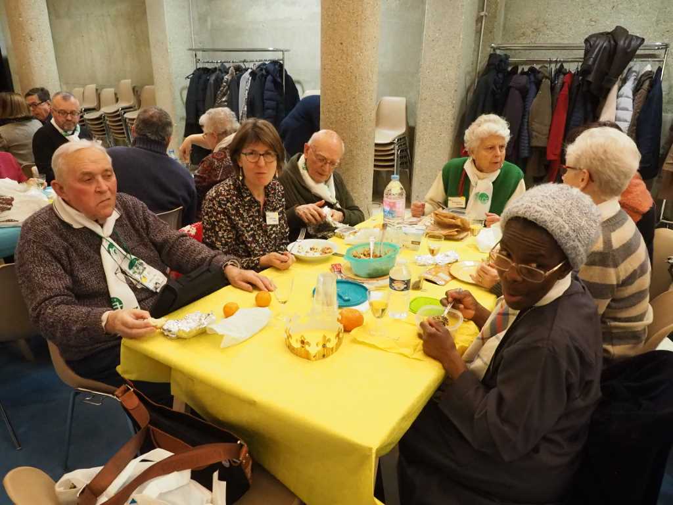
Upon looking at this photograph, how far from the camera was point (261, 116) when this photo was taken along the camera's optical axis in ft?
21.1

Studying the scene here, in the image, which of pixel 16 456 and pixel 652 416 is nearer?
pixel 652 416

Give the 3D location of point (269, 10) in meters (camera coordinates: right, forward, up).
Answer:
(-1.01, 7.02, 3.66)

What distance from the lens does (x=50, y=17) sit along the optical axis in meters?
9.22

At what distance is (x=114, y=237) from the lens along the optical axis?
2.00m

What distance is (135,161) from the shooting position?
9.96 feet

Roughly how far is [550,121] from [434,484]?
4.59m

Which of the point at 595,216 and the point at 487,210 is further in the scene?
the point at 487,210

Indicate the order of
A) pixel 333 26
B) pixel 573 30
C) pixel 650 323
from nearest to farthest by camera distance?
pixel 650 323
pixel 333 26
pixel 573 30

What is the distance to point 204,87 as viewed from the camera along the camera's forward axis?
682 cm

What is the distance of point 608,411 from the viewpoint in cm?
132

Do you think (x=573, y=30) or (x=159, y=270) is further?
(x=573, y=30)

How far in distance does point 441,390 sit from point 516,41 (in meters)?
5.25

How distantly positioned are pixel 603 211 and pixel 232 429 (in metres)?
1.63

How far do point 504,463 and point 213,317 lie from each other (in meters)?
1.04

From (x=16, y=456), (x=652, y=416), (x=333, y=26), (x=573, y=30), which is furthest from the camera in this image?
(x=573, y=30)

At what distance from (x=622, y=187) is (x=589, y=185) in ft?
0.40

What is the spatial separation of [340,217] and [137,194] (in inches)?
52.6

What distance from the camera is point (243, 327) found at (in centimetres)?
163

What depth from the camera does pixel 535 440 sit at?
1.27 metres

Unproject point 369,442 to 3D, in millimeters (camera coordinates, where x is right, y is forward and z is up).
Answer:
(81, 1137, -467)

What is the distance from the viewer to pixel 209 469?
1314mm

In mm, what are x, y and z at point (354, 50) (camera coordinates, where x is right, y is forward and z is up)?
(146, 3740, 1626)
